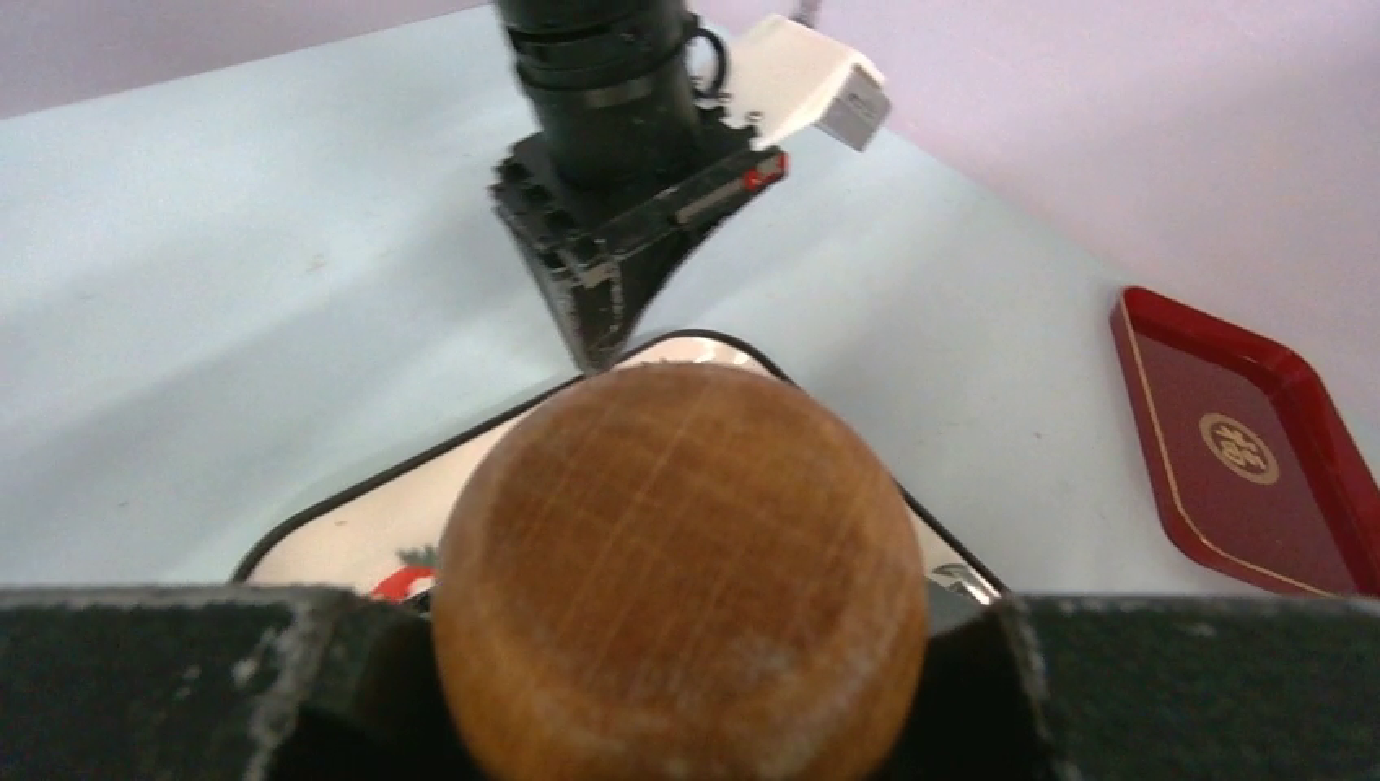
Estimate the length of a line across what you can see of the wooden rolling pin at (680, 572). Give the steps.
Physical size ~ 4.6 cm
Edge pixels: (438, 572), (923, 572)
Size in pixels = 923 - 438 = 485 px
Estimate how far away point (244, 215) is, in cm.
36.0
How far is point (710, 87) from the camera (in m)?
0.273
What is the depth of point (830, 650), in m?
0.058
